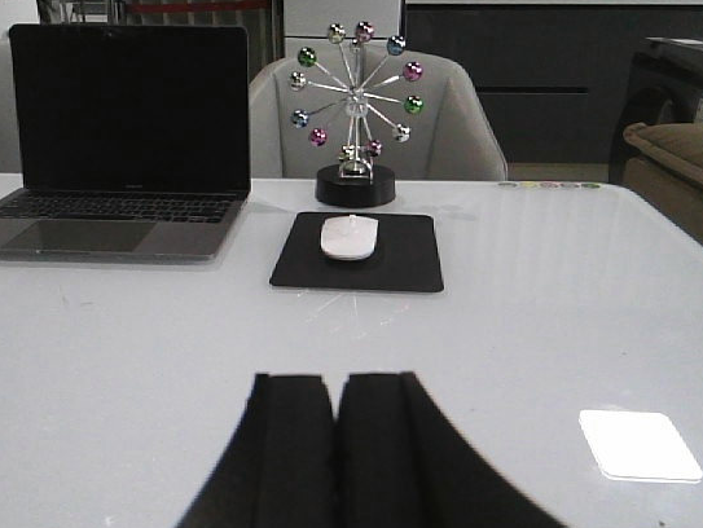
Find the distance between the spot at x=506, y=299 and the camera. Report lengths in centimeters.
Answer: 57.3 cm
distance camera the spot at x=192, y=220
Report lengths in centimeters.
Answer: 71.6 cm
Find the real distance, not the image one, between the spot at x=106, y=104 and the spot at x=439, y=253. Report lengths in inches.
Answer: 18.0 in
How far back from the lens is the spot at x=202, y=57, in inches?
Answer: 30.4 in
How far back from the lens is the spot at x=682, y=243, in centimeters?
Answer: 69.6 cm
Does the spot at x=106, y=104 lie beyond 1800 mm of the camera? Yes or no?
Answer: no
